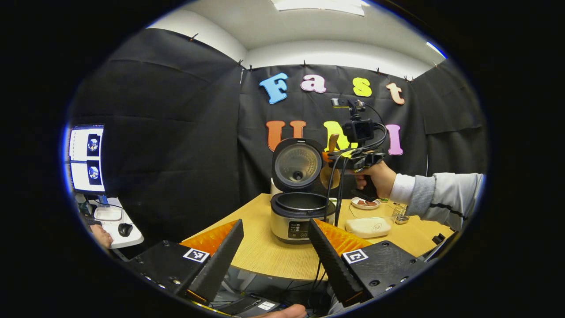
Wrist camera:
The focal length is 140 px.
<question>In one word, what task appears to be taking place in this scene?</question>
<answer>Cooking</answer>
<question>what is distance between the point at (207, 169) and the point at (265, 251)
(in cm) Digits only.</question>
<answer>72.2</answer>
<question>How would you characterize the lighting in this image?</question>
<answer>The scene is adequately lit by overhead lighting, although the edges of the circular fisheye view fade to black.</answer>
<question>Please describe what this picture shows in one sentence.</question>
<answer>A fisheye view shows an open cooker on a wooden table, with gripper jaws in the foreground, a person's hand holding a device on the right, and colorful letters on a black backdrop.</answer>
